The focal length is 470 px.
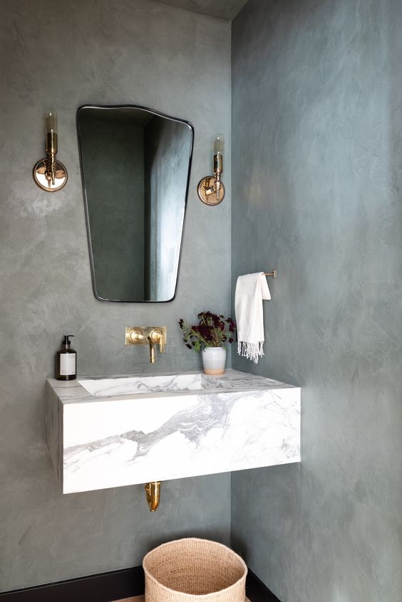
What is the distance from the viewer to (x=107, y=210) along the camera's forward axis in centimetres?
207

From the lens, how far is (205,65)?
2.29m

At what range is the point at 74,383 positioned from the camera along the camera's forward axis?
1.85 m

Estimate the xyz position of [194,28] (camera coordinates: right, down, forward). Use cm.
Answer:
(-3, -133, 227)

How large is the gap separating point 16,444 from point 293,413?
1133mm

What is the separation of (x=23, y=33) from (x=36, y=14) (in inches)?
4.2

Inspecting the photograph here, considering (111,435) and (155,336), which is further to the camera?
(155,336)

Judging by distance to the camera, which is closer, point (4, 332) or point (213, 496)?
point (4, 332)

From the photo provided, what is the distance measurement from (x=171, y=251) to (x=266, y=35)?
1008 mm

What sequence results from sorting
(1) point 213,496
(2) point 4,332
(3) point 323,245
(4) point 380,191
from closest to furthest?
(4) point 380,191, (3) point 323,245, (2) point 4,332, (1) point 213,496

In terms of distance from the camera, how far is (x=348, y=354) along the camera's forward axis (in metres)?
1.43

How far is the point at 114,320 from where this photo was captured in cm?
209

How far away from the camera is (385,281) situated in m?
1.29

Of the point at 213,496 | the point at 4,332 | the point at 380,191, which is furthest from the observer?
the point at 213,496

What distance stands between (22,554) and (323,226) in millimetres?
1769

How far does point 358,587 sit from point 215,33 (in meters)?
2.40

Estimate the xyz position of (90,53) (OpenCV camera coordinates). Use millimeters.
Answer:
(-488, -1098, 2068)

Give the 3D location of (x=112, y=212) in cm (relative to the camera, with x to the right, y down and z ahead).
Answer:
(-39, -40, 208)

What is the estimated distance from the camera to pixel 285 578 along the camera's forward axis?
1.76 meters

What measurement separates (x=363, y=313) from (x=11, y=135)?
156 cm

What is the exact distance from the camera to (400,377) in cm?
124

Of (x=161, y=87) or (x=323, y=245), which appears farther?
(x=161, y=87)

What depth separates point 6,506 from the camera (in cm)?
190
